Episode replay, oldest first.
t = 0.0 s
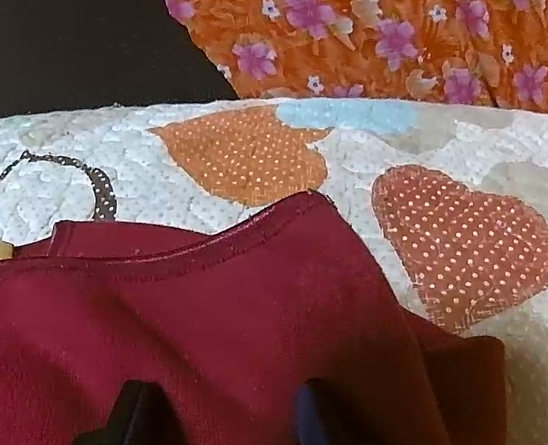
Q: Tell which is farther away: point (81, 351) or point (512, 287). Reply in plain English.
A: Point (512, 287), it's more distant.
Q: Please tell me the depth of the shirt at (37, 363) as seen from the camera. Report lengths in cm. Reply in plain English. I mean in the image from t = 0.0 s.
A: Around 12.0 cm.
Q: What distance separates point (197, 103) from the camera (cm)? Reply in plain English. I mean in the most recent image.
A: The depth is 30.5 cm.
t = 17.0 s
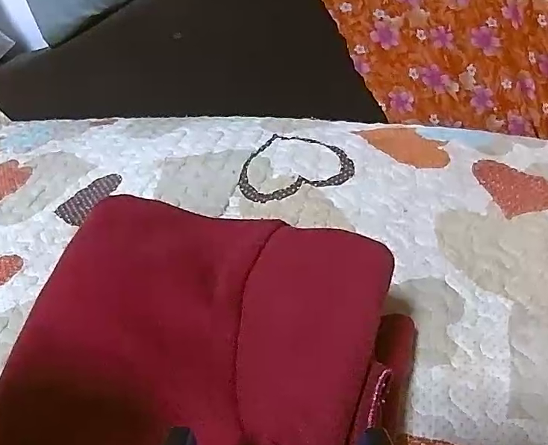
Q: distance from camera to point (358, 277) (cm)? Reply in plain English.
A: 20.8 cm or so.
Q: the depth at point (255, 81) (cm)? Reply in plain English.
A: Approximately 55.6 cm.
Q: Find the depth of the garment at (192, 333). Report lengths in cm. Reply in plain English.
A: The depth is 19.5 cm.
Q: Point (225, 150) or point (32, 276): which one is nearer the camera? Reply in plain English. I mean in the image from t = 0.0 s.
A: Point (32, 276) is the nearer one.
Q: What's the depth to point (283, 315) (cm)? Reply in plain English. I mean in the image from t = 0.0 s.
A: Roughly 13.0 cm from the viewpoint.
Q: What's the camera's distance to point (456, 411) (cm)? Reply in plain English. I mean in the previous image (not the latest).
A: It's 11.5 cm away.
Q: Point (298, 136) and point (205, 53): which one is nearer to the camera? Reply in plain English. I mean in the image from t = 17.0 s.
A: Point (298, 136), it seems.
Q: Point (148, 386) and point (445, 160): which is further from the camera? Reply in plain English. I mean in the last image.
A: Point (445, 160) is the farther one.
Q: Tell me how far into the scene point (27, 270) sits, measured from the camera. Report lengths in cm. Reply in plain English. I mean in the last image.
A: Approximately 35.0 cm.
